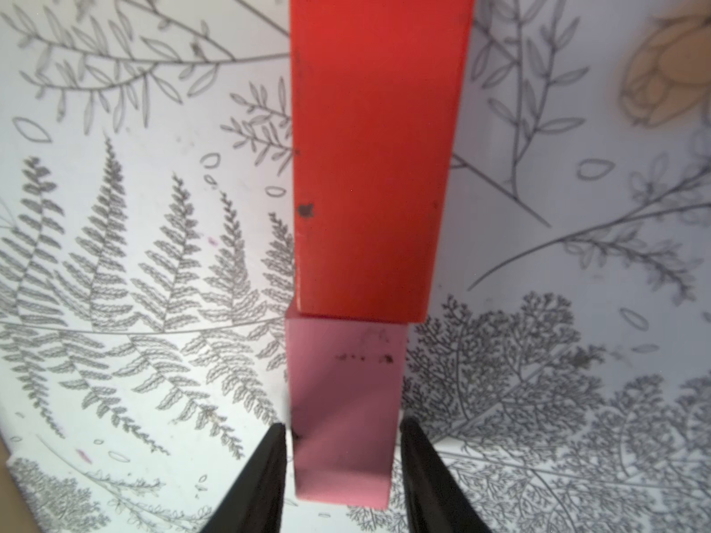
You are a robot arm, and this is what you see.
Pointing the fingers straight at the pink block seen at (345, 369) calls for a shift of 0.1cm right and 3.4cm up.
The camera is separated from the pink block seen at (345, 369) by 7.4cm.
